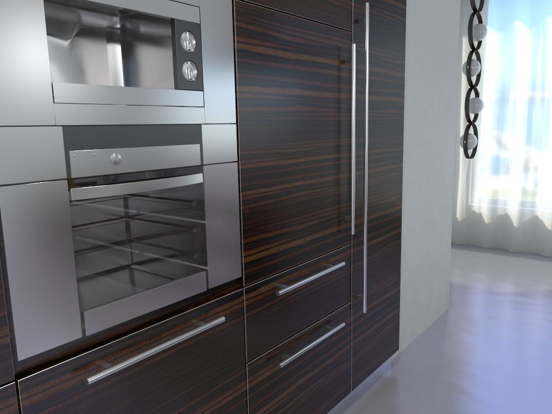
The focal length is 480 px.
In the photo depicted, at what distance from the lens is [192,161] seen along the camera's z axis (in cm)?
150

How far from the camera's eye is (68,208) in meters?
1.19

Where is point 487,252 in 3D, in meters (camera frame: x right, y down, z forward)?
(2.44, 0.52, 5.52)

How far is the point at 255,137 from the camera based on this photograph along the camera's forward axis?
1727 mm

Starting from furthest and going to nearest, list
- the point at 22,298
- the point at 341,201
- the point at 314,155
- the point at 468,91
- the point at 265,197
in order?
1. the point at 468,91
2. the point at 341,201
3. the point at 314,155
4. the point at 265,197
5. the point at 22,298

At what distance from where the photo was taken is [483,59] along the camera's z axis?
5.43 meters

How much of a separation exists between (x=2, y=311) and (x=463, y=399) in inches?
92.9

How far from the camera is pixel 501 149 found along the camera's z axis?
5.42 metres

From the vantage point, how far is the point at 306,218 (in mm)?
2034

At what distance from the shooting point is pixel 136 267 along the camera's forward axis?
1370 millimetres

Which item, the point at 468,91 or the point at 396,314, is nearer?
the point at 396,314

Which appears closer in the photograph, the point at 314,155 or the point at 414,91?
the point at 314,155

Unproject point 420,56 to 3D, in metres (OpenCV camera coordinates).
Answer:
(0.90, -0.94, 2.99)

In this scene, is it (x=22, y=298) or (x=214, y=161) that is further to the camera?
(x=214, y=161)

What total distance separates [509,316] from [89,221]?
3.42 meters

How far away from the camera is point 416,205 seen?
3.14m

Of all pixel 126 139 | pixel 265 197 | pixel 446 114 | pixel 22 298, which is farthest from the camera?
pixel 446 114

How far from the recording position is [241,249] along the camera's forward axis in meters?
1.73

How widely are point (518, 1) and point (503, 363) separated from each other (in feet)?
13.2

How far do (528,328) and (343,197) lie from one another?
83.8 inches

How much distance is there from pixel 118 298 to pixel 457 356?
2471 millimetres

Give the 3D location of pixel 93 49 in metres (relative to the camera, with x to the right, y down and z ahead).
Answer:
(-0.57, -0.49, 1.49)

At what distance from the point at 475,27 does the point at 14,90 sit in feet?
14.6
